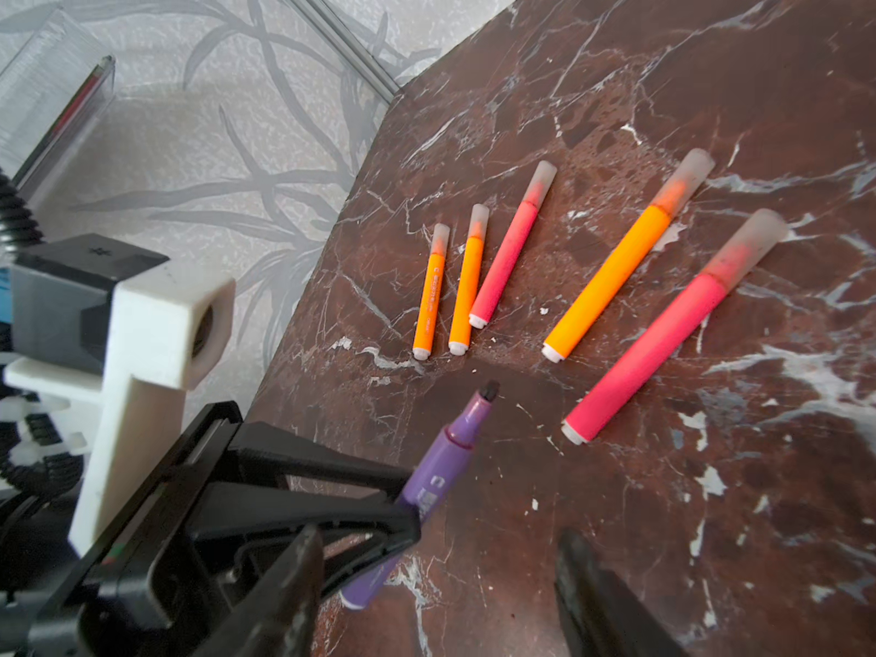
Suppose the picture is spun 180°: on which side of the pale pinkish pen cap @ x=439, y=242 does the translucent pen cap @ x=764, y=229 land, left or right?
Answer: left
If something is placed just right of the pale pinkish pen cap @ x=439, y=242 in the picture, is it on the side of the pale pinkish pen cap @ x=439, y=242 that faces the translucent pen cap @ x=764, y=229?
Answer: yes
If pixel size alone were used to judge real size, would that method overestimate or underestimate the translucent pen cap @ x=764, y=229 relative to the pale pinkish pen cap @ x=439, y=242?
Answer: overestimate
